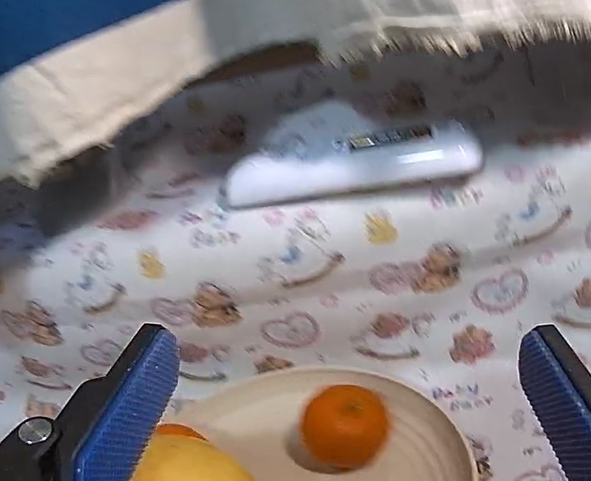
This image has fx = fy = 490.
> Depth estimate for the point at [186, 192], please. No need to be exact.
approx. 0.32 metres
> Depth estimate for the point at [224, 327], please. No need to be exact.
approx. 0.30 metres
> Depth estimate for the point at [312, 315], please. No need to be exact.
approx. 0.29 metres
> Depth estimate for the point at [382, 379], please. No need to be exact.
approx. 0.29 metres
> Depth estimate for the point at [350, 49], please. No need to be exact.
approx. 0.19 metres
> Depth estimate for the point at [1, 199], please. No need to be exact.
approx. 0.41 metres
